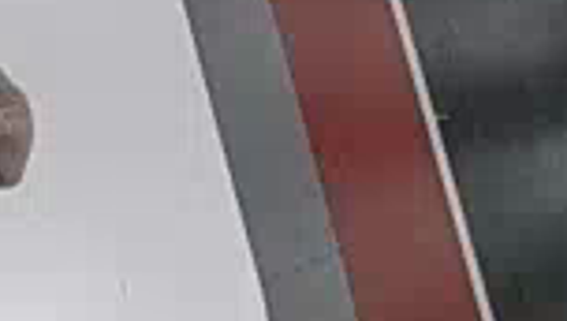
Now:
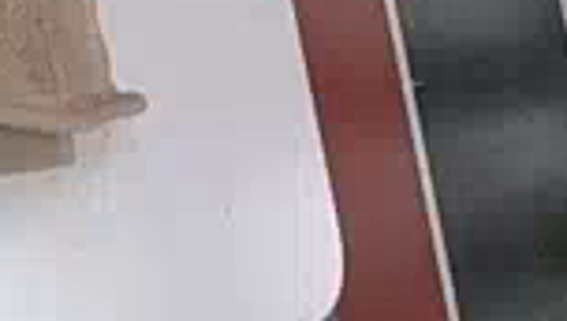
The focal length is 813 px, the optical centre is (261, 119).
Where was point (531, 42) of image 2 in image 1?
[563, 65]
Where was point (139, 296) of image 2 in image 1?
out of view
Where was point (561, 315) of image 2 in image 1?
out of view
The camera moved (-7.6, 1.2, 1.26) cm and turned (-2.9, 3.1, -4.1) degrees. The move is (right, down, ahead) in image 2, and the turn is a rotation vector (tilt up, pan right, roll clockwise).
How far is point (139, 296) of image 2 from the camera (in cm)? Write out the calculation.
Match in image 1: out of view, so can't triangulate
Depth by eye ≈ 31.9 cm
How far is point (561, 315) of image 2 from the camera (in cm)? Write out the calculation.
Match in image 1: out of view, so can't triangulate
Depth by eye ≈ 437.0 cm
